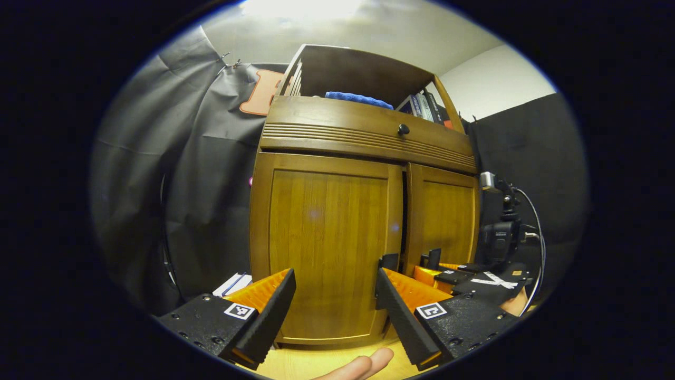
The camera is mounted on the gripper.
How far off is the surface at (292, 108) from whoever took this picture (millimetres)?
284 millimetres.

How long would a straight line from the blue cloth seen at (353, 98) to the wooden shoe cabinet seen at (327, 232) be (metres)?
0.339 metres.

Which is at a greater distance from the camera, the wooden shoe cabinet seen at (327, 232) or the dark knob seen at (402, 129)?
The dark knob.

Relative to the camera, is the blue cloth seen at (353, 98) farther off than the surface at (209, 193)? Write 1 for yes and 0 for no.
0

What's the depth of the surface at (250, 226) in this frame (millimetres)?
235 millimetres.

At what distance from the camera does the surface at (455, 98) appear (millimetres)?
970 millimetres.

